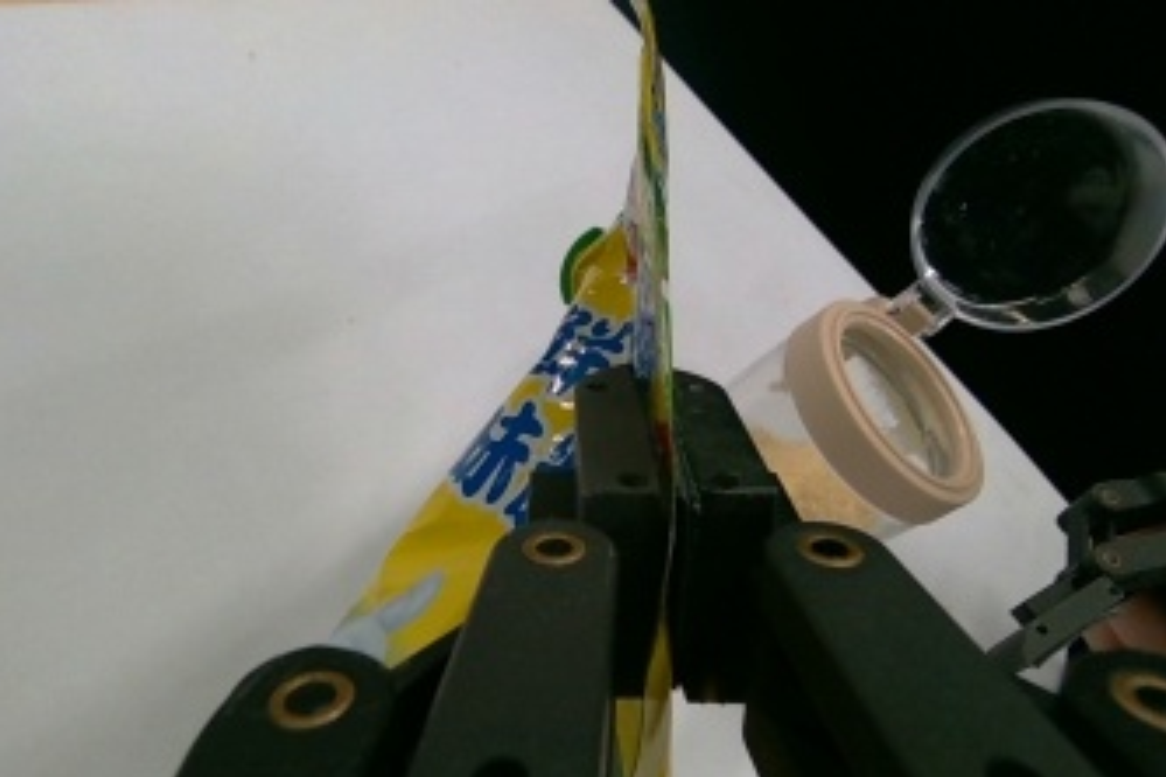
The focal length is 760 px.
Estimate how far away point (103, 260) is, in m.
0.220
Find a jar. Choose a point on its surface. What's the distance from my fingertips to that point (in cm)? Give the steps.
Where the fingertips would meet: at (635, 433), depth ≈ 11.2 cm
Jar: at (842, 397), depth ≈ 23.2 cm
Ahead = object depth - fingertip depth = 23.2 - 11.2 = 12.0 cm
Right of the fingertips ≈ 7.4 cm
Down from the fingertips ≈ -0.9 cm
Total distance = √(ahead² + right² + down²) = √(12.0² + 7.4² + (-0.9)²) = 14.1 cm
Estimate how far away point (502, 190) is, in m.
0.345
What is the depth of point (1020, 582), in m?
0.430
